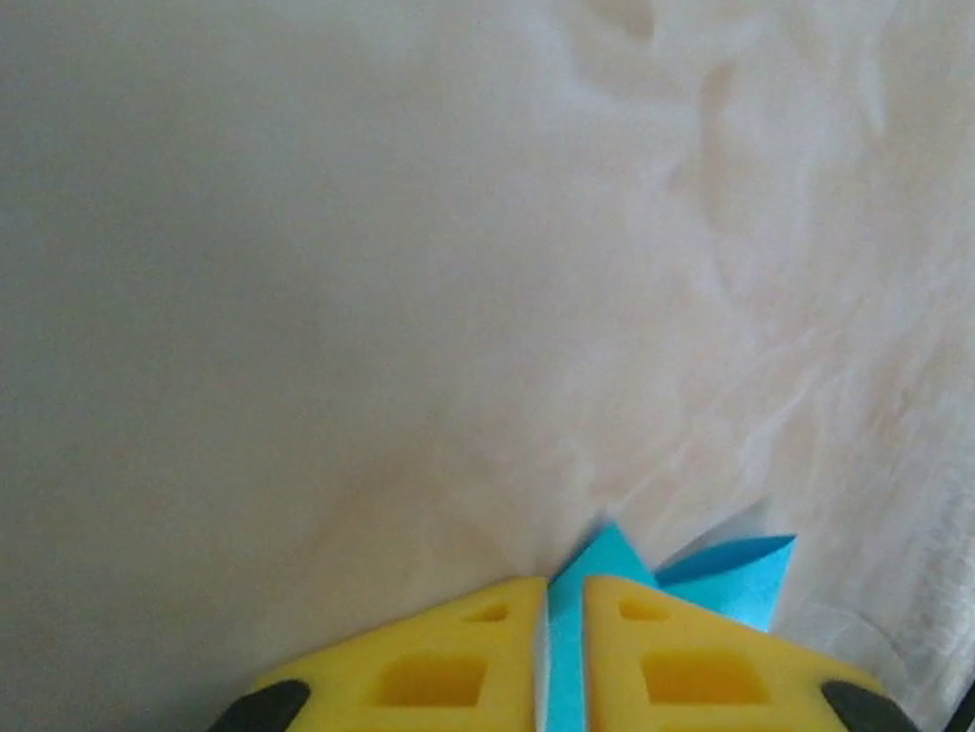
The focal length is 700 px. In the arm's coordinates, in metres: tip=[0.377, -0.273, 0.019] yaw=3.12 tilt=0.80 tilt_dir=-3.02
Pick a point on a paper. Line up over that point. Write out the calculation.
Paper: at (613, 558)
Where the gripper would land: (554, 603)
Offset right in the picture ≈ 0.011 m
Offset up in the picture ≈ 0.002 m
Picture right, in the arm's axes = (cos(yaw), sin(yaw)) = (cos(3.12), sin(3.12)) = (-1.000, 0.022)
Picture up, in the arm's axes = (-sin(yaw), cos(yaw)) = (-0.022, -1.000)
Move = offset right * picture right + offset up * picture up = 0.011 * (-1.000, 0.022) + 0.002 * (-0.022, -1.000) = (-0.011, -0.002) m
New position = tip + move = (0.377, -0.273) + (-0.011, -0.002) = (0.366, -0.275) m
Distance to move = sqrt((-0.011)^2 + (-0.002)^2) = 0.011 m
Lined up before moving (within 0.02 m)? 0.011 < 0.02, so yes
